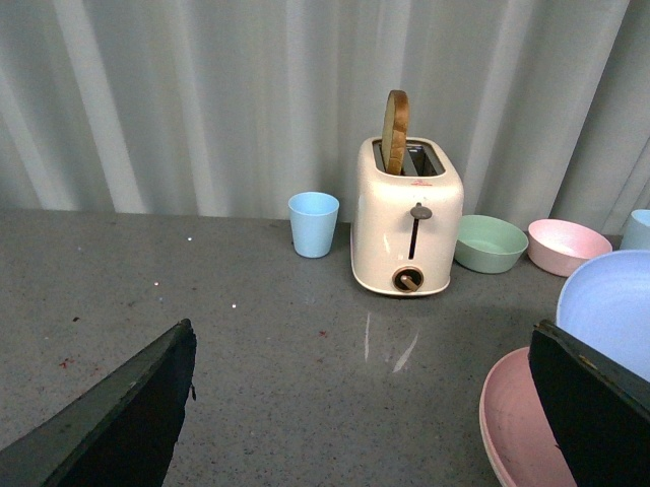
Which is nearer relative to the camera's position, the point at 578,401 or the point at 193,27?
the point at 578,401

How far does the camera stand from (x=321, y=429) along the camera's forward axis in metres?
0.39

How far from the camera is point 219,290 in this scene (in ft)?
1.86

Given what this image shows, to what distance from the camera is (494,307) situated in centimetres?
55.7

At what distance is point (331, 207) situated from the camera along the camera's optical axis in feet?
2.10

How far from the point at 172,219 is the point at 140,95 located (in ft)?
0.70

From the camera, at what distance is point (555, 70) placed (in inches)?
23.63

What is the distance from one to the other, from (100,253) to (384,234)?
0.45 m

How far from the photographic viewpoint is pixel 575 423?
3.28 inches

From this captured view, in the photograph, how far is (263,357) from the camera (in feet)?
1.52

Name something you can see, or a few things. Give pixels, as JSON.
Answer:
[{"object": "pink plate", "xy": [517, 425]}]

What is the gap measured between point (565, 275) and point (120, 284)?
66.4cm

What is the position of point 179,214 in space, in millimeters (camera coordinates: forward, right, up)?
(760, -273, 65)

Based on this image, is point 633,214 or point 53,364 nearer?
point 53,364

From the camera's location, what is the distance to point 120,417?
0.07m

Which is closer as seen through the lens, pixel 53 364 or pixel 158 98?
pixel 53 364

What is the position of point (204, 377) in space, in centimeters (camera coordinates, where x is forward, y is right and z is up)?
(43.6, -12.9, -13.9)

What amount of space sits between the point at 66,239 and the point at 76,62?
27.8cm
